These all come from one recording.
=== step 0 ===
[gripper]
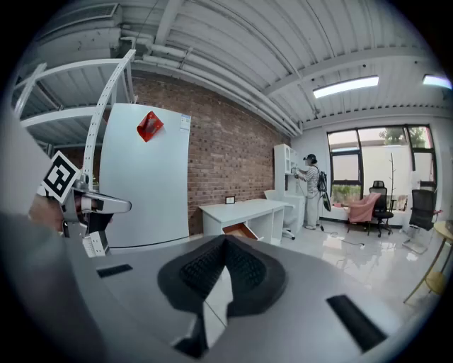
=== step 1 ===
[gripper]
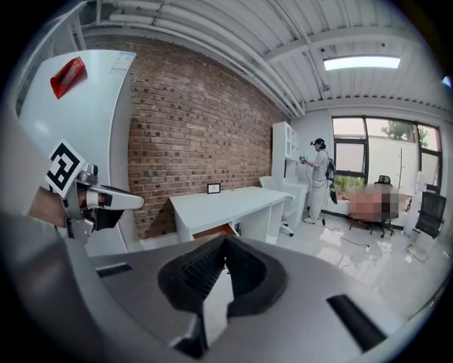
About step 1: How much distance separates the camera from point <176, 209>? approx. 0.69 m
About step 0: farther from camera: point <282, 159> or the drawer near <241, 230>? point <282, 159>
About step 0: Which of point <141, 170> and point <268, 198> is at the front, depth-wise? point <141, 170>
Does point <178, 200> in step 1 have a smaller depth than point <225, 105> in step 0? yes
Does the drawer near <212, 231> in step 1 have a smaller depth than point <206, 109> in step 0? yes
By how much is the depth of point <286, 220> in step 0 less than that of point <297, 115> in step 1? 0.64 m
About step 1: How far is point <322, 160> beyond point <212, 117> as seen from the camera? approx. 0.39 m
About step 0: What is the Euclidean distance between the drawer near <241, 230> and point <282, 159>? approx. 1.82 m
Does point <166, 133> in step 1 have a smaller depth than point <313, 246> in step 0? yes
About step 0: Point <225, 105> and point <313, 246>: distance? approx. 2.85 m
